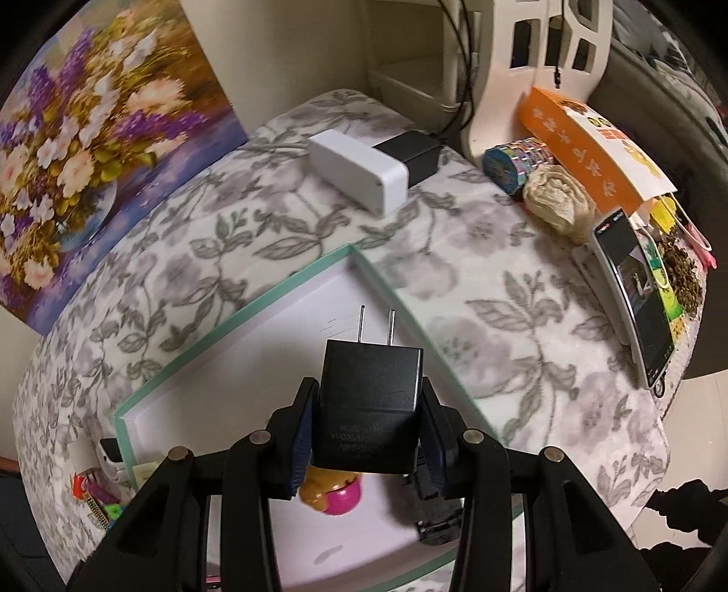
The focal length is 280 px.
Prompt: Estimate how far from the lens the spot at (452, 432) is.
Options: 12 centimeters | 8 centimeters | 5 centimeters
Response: 8 centimeters

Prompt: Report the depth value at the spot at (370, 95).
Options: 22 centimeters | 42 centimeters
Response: 42 centimeters

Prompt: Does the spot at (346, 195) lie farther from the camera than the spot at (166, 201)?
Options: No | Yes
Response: No

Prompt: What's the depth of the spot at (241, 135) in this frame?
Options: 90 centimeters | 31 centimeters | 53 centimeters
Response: 31 centimeters

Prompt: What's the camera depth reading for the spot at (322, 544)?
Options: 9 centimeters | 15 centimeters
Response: 15 centimeters

